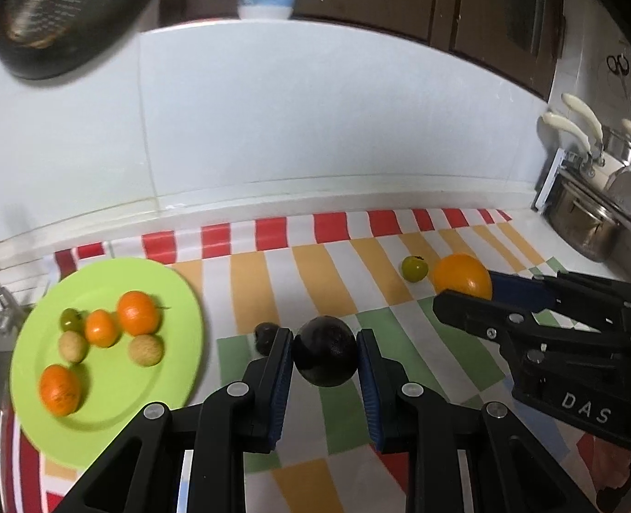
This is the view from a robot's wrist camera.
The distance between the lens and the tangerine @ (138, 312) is 7.5 inches.
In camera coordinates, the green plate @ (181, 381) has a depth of 6.8 inches.
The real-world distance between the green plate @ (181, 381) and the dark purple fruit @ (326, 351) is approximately 5.2 inches.
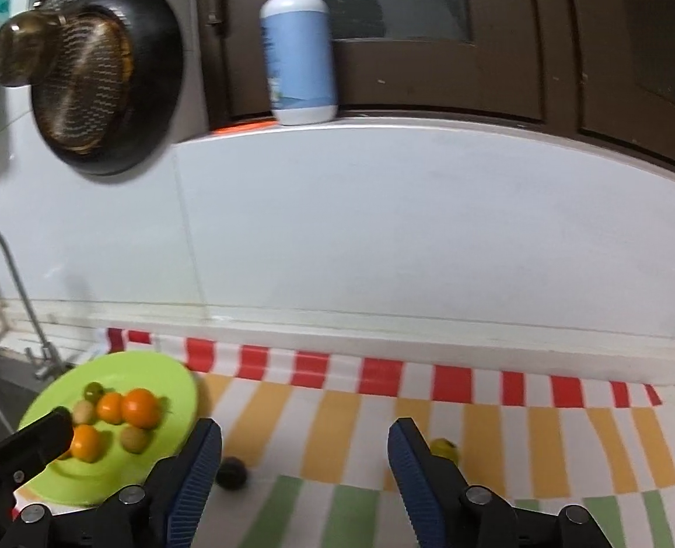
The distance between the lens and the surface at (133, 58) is 9.5 inches.
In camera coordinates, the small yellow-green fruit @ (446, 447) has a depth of 9.8 inches.
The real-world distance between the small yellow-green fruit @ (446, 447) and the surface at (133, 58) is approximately 16.7 inches.
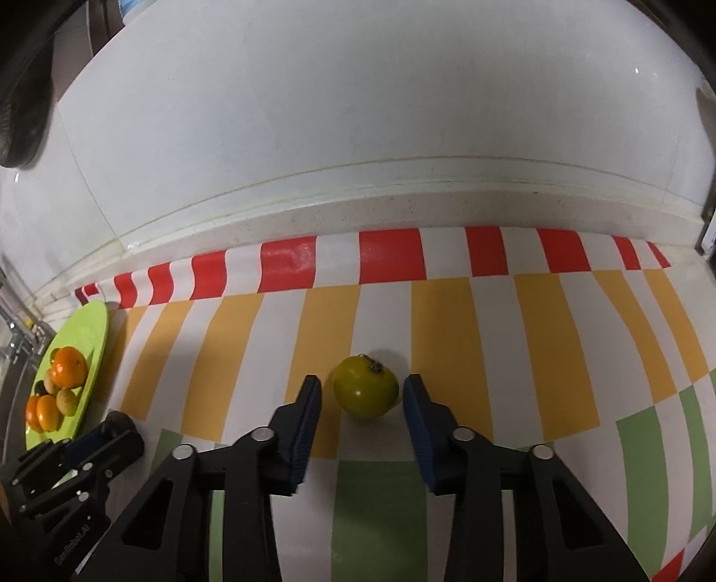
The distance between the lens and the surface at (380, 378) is 4.4 inches.
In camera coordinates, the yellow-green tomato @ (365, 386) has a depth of 4.3 inches.
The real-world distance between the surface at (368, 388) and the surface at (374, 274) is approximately 3.6 inches.
